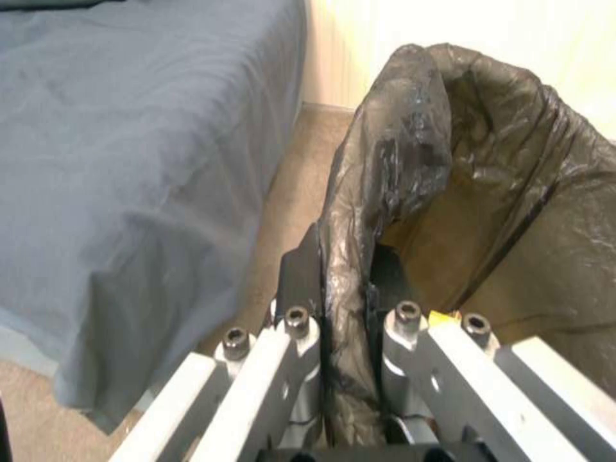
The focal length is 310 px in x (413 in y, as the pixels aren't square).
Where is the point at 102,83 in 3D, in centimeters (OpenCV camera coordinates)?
(-26.4, -14.8, 40.1)

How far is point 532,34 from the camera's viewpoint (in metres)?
0.738

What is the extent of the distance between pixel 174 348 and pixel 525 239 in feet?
1.093

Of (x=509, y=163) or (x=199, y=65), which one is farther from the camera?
(x=199, y=65)

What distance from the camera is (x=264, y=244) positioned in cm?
66.0

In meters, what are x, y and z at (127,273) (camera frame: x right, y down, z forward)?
(-0.156, 0.024, 0.271)

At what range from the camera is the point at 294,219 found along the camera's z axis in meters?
0.696

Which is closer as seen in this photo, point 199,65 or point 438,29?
point 199,65

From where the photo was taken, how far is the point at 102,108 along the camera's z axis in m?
0.363

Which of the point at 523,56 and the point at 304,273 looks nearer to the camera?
the point at 304,273

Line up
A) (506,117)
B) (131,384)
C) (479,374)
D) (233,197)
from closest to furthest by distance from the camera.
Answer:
(479,374) < (506,117) < (131,384) < (233,197)

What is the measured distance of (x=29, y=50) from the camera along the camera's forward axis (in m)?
0.466

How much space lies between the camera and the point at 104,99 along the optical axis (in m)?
0.376

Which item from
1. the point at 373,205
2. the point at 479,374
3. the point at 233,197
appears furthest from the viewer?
the point at 233,197

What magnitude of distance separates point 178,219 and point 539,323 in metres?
0.307

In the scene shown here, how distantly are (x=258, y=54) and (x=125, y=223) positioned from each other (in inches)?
12.56

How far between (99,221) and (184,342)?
0.456 ft

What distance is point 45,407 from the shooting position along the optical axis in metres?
0.463

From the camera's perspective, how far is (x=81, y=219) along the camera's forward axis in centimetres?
26.4

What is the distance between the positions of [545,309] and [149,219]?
31.3 centimetres

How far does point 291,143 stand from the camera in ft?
2.868

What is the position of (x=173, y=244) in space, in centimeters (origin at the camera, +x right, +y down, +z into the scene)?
(-13.3, 0.6, 31.2)
